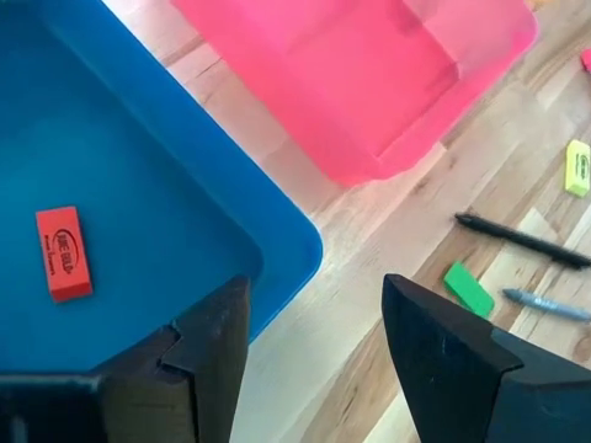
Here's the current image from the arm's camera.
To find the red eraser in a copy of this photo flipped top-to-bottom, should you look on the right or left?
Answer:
left
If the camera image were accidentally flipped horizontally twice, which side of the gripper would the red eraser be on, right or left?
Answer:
left
